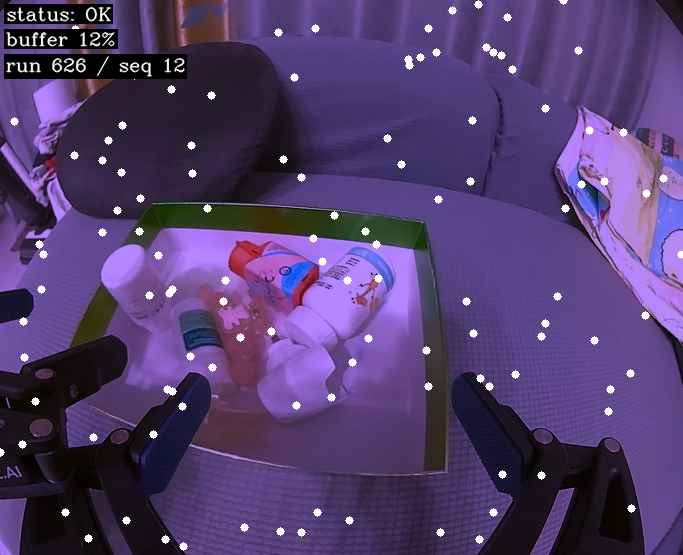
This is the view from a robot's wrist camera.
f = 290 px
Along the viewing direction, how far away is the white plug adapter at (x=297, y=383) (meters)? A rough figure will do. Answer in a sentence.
Relative to the camera, the white plug adapter at (x=297, y=383) sits at a depth of 0.17 m.
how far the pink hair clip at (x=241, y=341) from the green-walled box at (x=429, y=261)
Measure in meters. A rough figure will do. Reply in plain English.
Straight-line distance, the pink hair clip at (x=241, y=341) to the green-walled box at (x=429, y=261): 0.16 m.
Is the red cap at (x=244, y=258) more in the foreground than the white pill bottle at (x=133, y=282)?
nope
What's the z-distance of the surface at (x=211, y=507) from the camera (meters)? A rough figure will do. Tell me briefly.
The surface at (x=211, y=507) sits 0.14 m from the camera.
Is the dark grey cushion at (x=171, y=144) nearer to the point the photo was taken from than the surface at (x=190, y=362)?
nope
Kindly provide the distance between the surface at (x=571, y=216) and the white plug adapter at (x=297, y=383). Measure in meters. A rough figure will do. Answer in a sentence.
The Euclidean distance from the surface at (x=571, y=216) to the white plug adapter at (x=297, y=383) measures 0.58 m.
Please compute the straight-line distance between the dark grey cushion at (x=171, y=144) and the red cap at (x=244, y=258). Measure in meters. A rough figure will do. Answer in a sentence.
The actual distance between the dark grey cushion at (x=171, y=144) and the red cap at (x=244, y=258) is close to 0.19 m.
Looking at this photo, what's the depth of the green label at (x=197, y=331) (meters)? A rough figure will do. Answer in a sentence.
The distance between the lens and the green label at (x=197, y=331) is 0.20 m.
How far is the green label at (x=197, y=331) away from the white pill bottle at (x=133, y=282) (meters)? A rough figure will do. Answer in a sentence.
Taking depth into account, the green label at (x=197, y=331) and the white pill bottle at (x=133, y=282) are 0.06 m apart.
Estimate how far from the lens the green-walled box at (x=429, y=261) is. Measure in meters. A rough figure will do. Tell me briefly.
The depth of the green-walled box at (x=429, y=261) is 0.22 m.
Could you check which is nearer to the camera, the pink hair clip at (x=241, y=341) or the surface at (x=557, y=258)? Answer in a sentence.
Between the pink hair clip at (x=241, y=341) and the surface at (x=557, y=258), the lens is nearest to the pink hair clip at (x=241, y=341).
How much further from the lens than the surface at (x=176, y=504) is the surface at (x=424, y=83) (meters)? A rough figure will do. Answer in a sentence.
Depth-wise, the surface at (x=424, y=83) exceeds the surface at (x=176, y=504) by 0.24 m.
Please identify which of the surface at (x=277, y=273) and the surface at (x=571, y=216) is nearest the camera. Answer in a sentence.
Comparing how far the surface at (x=277, y=273) and the surface at (x=571, y=216) are from the camera, the nearer is the surface at (x=277, y=273).
